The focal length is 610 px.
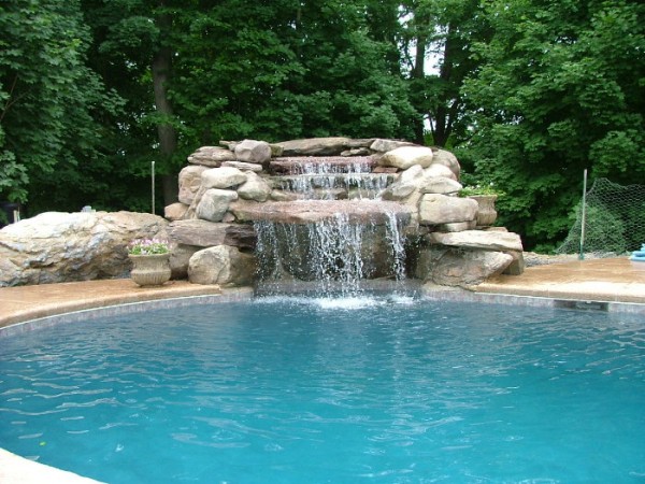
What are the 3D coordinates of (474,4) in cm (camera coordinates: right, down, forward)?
(406, -633, 1638)

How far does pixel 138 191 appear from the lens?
1435 cm

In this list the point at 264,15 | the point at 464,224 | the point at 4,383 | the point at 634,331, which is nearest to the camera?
the point at 4,383

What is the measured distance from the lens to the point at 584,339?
5.79 m

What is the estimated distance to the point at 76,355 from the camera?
5316mm

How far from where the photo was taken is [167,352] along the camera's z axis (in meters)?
5.39

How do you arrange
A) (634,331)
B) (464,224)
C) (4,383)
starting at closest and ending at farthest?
(4,383) < (634,331) < (464,224)

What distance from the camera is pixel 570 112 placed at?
1212 centimetres

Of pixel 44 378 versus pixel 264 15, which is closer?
pixel 44 378

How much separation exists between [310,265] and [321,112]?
5577 millimetres

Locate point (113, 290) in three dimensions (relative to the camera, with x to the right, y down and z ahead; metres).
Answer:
(-2.61, 0.61, 7.64)

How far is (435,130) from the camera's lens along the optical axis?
19.0 metres

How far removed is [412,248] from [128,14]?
8.33 m

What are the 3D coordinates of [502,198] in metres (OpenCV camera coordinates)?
(3.68, -0.89, 12.54)

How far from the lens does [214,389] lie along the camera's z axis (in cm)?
441

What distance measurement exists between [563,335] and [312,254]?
386 centimetres

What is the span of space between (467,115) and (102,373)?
14082 mm

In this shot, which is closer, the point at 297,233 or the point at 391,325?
the point at 391,325

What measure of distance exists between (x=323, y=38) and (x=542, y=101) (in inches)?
207

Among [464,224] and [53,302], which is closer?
[53,302]

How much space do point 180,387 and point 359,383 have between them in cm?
131

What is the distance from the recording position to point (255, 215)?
8180 millimetres

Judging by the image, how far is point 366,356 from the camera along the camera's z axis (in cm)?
523
